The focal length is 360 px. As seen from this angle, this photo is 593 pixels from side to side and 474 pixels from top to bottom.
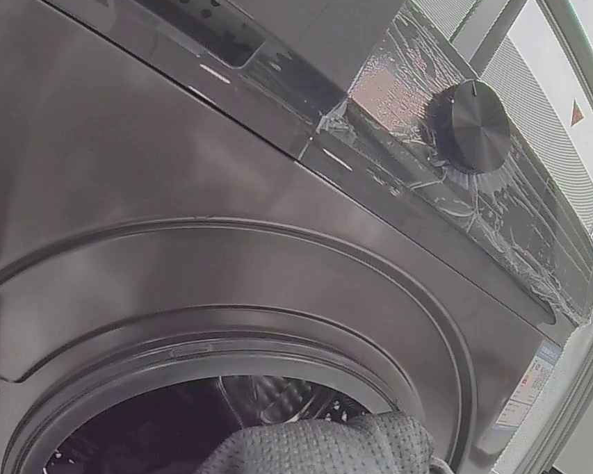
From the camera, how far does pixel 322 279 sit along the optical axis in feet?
0.686

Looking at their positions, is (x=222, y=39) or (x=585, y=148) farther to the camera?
(x=585, y=148)

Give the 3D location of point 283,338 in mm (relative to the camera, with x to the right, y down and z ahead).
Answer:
(-9, 59, 210)

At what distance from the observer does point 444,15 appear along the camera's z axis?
3.397ft

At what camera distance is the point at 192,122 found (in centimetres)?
16.4

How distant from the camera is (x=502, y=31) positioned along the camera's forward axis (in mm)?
944

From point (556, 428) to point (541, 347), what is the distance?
72.91 inches

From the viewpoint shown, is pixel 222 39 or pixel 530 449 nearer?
pixel 222 39

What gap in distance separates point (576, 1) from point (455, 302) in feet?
6.055

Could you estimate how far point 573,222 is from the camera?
0.914ft

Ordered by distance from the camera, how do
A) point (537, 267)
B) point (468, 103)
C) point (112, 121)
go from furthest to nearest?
1. point (537, 267)
2. point (468, 103)
3. point (112, 121)

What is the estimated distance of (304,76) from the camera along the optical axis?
0.545 feet

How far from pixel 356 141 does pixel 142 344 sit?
0.152 meters

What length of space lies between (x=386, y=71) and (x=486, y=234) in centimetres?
13.0

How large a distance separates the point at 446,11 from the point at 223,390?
1258 mm

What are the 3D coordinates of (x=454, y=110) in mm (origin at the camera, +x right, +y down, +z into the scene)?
(86, -74, 188)

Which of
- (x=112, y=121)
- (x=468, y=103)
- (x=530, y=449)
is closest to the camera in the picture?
(x=112, y=121)

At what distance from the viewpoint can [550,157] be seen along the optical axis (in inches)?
52.34

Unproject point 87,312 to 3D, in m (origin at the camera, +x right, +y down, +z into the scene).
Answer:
(-0.105, 0.035, 0.173)

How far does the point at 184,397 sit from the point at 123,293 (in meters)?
0.375

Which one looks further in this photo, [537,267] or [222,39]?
[537,267]

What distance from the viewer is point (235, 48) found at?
160 mm

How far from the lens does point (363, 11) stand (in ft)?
0.565
